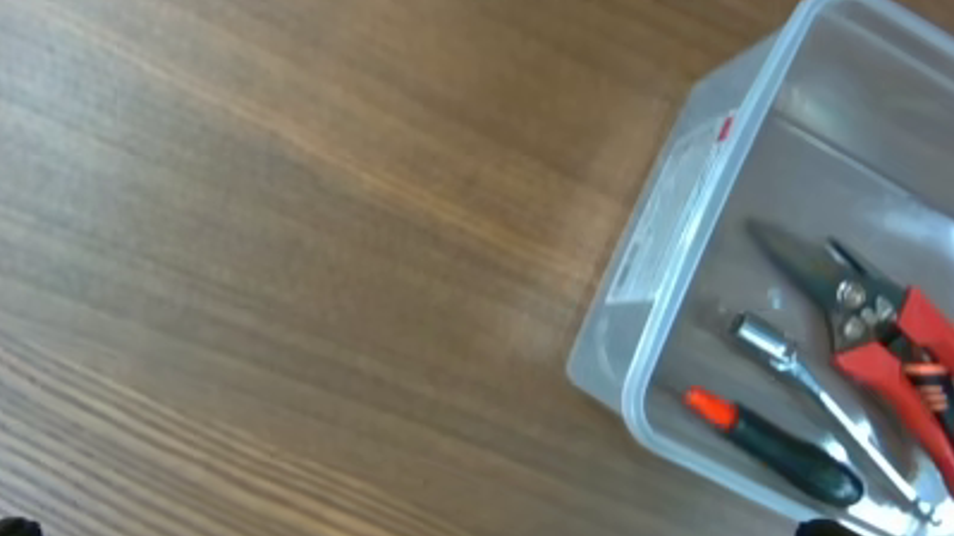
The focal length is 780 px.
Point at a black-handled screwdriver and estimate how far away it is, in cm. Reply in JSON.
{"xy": [802, 463], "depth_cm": 36.2}
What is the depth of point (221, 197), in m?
0.339
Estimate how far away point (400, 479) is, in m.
0.353
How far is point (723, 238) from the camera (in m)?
0.374
